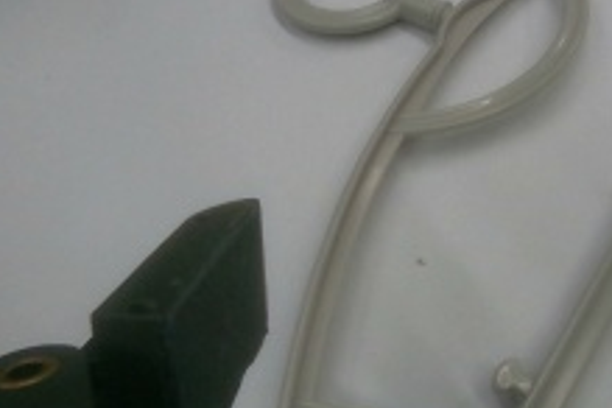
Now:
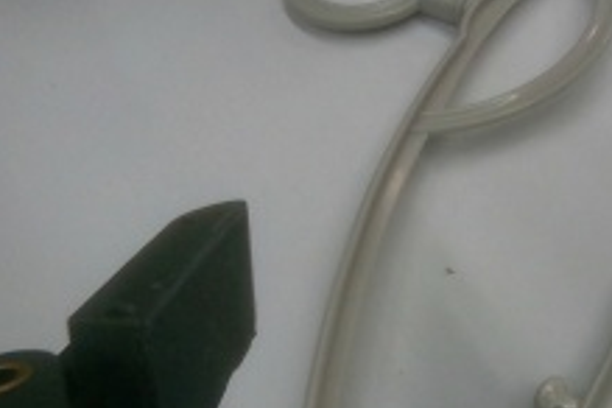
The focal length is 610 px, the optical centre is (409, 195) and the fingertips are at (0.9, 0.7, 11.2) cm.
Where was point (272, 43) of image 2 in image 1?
[260, 44]
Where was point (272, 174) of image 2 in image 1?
[259, 170]
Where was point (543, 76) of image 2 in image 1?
[514, 83]
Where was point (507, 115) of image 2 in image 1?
[479, 119]
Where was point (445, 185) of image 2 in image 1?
[419, 183]
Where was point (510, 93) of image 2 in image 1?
[483, 98]
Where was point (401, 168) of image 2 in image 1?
[378, 166]
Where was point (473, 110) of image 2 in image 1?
[448, 113]
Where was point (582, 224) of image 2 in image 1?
[544, 221]
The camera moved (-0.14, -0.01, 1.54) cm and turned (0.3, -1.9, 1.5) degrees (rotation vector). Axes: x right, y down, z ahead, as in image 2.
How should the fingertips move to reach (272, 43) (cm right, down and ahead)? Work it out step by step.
Match in image 1: (260, 44)
Lens distortion: small
Corrected for the turn = (260, 44) rotated by (-0.3, 1.9, -1.5) degrees = (278, 52)
Parallax in y = 52 - 43 = 9 px, too small to triangulate
Depth by eye ~ 23.5 cm
Right of the camera = (x - centre x) * depth / focal length = (272 - 409) * 23.5 / 610 = -5.3 cm
Down from the camera = (y - centre y) * depth / focal length = (43 - 195) * 23.5 / 610 = -5.9 cm
From the fingertips = (right, down, depth) - fingertips = (-5.3, -5.9, 23.5) - (0.9, 0.7, 11.2) = (-6.2, -6.6, 12.3) cm
Between the fingers? no
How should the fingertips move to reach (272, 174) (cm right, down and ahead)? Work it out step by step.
Match in image 1: (259, 170)
Lens distortion: small
Corrected for the turn = (259, 170) rotated by (-0.3, 1.9, -1.5) degrees = (280, 177)
Parallax in x = 280 - 272 = 8 px, too small to triangulate
Depth by eye ~ 20.2 cm
Right of the camera = (x - centre x) * depth / focal length = (272 - 409) * 20.2 / 610 = -4.5 cm
Down from the camera = (y - centre y) * depth / focal length = (174 - 195) * 20.2 / 610 = -0.7 cm
From the fingertips = (right, down, depth) - fingertips = (-4.5, -0.7, 20.2) - (0.9, 0.7, 11.2) = (-5.4, -1.4, 9.0) cm
Between the fingers? no
